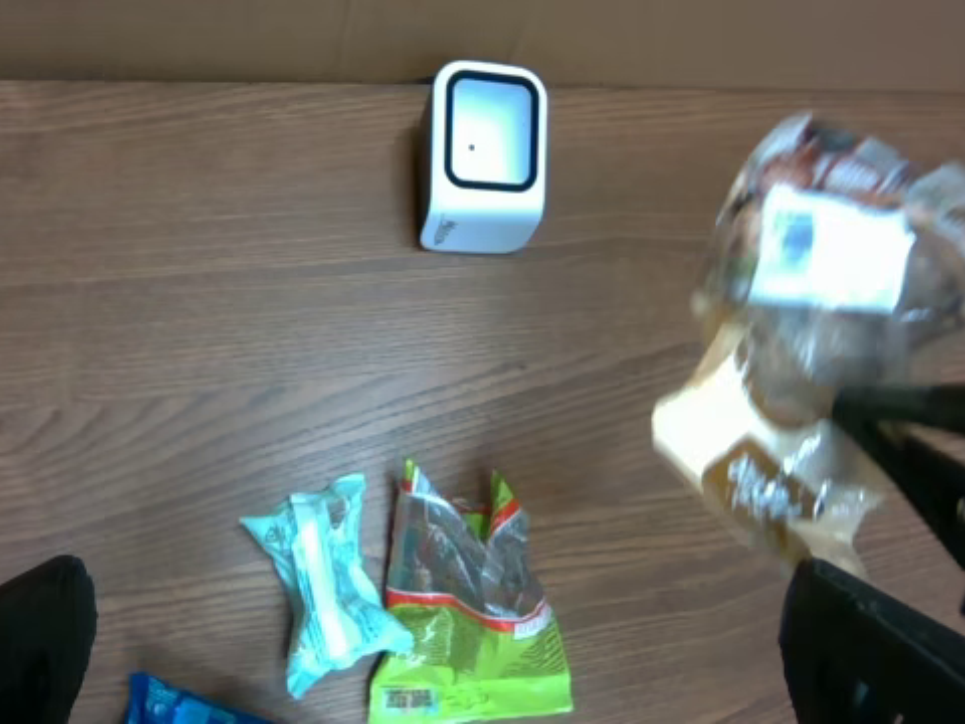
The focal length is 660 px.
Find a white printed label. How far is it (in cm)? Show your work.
Position in the image: (835, 242)
Opposite edges: (760, 242), (905, 264)
Span in the image = √((905 − 760)² + (264 − 242)²) = 147 px
Actual span ≈ 5.7 cm
Depth = focal length × actual span ÷ span in the image = 660 × 5.7 ÷ 147 = 25.6 cm
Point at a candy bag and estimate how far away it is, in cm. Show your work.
Position in the image: (348, 630)
Opposite edges: (298, 494), (350, 664)
Span in the image = √((350 − 298)² + (664 − 494)²) = 178 px
Actual span ≈ 11.0 cm
Depth = focal length × actual span ÷ span in the image = 660 × 11.0 ÷ 178 = 40.8 cm
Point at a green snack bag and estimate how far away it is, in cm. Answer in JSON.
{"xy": [481, 670], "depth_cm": 42.6}
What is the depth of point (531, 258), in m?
0.554
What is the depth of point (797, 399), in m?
0.279
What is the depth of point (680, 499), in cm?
52.6
